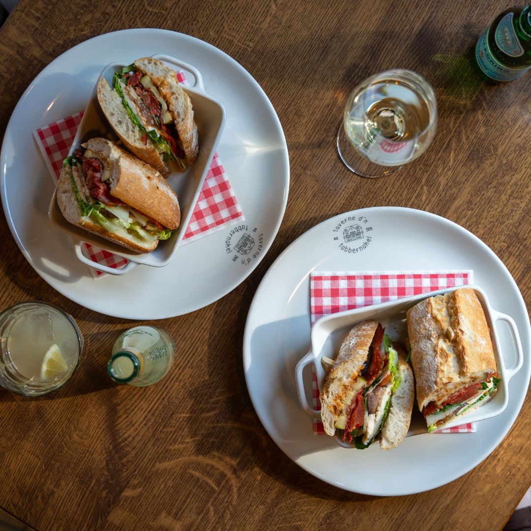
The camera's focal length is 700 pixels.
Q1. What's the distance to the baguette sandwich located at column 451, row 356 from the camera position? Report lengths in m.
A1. Maybe 0.64 meters.

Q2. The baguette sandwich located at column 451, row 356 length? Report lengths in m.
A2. Maybe 0.12 meters.

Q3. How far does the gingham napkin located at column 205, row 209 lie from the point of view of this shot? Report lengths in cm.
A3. Maybe 70 centimeters.

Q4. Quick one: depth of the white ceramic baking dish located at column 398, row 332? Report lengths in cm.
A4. The white ceramic baking dish located at column 398, row 332 sits about 70 centimeters away.

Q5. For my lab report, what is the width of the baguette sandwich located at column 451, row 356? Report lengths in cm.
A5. Around 8 centimeters across.

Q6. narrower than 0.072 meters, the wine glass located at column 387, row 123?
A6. no

